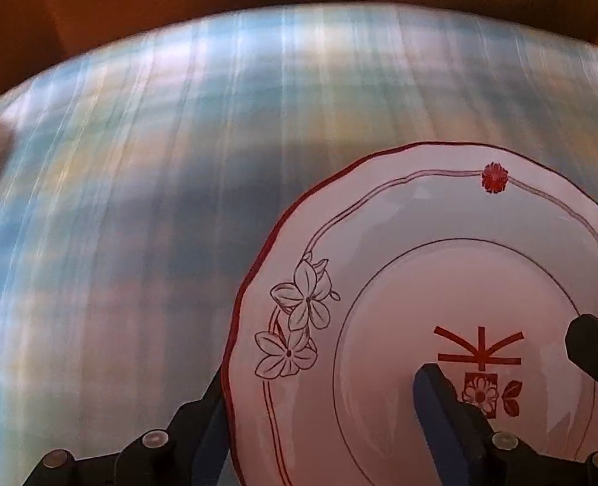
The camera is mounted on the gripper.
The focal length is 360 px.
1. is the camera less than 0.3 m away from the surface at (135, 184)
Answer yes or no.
yes
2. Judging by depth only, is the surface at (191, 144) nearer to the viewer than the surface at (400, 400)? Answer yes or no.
no
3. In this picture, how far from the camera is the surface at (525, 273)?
Around 0.129 m.
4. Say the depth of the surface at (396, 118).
Estimated at 0.184 m.
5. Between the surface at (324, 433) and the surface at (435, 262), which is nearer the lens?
It looks like the surface at (324, 433) is nearer.
